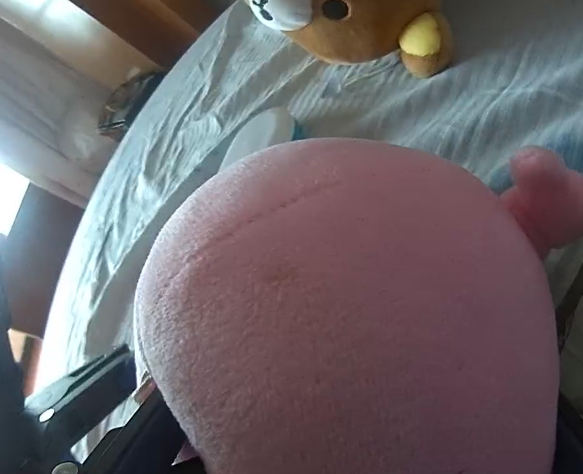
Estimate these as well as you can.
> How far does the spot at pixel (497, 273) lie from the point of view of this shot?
72 millimeters
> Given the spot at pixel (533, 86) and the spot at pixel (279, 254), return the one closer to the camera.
the spot at pixel (279, 254)
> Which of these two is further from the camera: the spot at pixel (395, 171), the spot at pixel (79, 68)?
the spot at pixel (79, 68)
